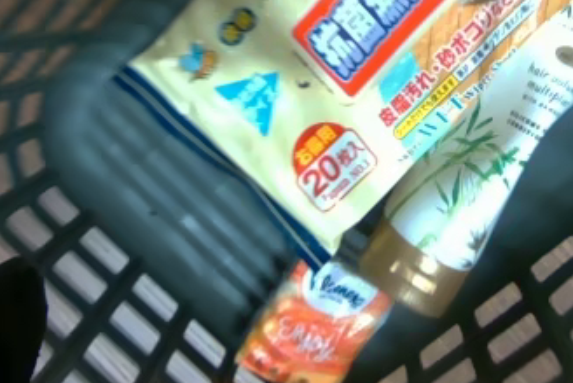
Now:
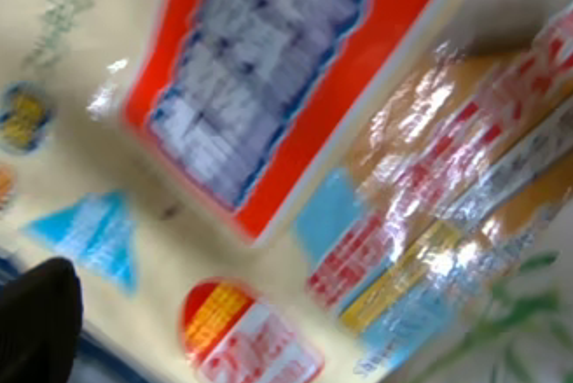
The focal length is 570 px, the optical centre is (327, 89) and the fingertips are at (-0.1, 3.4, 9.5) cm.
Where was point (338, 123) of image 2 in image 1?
[412, 33]
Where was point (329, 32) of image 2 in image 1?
out of view
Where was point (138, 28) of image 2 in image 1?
out of view
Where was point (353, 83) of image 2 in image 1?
[422, 15]
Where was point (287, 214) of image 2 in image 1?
[377, 78]
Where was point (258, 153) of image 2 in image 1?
[366, 50]
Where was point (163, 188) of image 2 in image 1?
[307, 68]
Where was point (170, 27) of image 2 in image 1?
out of view
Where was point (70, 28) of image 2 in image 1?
out of view
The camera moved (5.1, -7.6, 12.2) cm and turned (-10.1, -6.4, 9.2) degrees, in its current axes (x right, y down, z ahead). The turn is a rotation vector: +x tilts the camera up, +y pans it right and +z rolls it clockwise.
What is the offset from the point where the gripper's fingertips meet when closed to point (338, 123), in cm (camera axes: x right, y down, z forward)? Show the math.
In image 1: (412, 33)
Lens distortion: small
Without the rotation = (412, 33) rotated by (10.1, 6.4, -9.2) degrees = (464, -93)
Shift in y = -93 − 123 = -216 px
Pixels from centre = -93 − 89 = -182 px
Depth = (focal length × move down − pixels from centre × move ahead) ÷ shift = (570 × (-7.6) − (-182) × 12.2) ÷ (-216) = (-4332 − (-2220.4)) ÷ (-216) = -2111.6 ÷ (-216) = 9.8 cm
Right of the camera = (x − centre x) × depth ÷ focal length = (338 − 327) × 9.8 ÷ 570 = 0.2 cm
Down from the camera = (y − centre y) × depth ÷ focal length = (123 − 89) × 9.8 ÷ 570 = 0.6 cm
Offset = (right, down, depth) − fingertips = (0.2, 0.6, 9.8) − (-0.1, 3.4, 9.5) = (0.3, -2.8, 0.3) cm
Would closing now pinch that exact spot? no
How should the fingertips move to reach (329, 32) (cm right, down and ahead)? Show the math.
In image 1: out of view, so can't triangulate
Estimated depth ≈ 9.2 cm
Right of the camera = (x − centre x) × depth ÷ focal length = (329 − 327) × 9.2 ÷ 570 = 0.0 cm
Down from the camera = (y − centre y) × depth ÷ focal length = (32 − 89) × 9.2 ÷ 570 = -0.9 cm
Offset = (right, down, depth) − fingertips = (0.0, -0.9, 9.2) − (-0.1, 3.4, 9.5) = (0.1, -4.3, -0.3) cm
Would closing now pinch that exact spot? no
